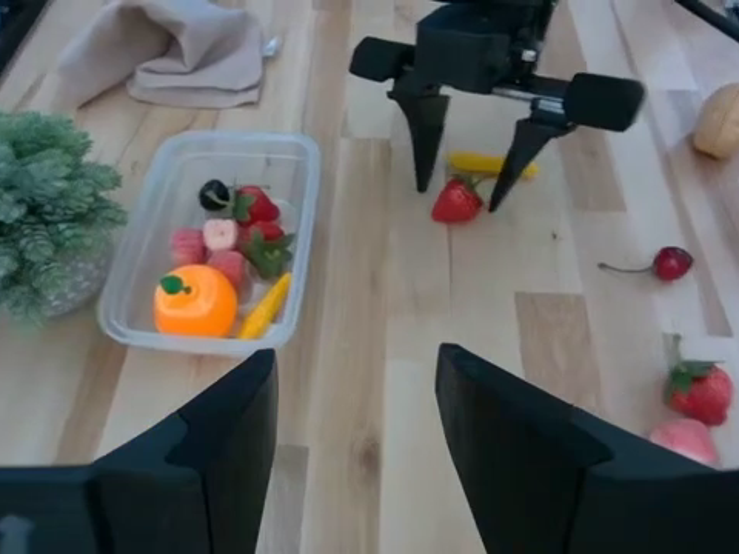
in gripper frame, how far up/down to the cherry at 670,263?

Down by 0.045 metres.

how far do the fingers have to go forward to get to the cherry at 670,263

0.217 metres.

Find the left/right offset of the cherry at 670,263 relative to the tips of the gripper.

Right by 0.230 metres.

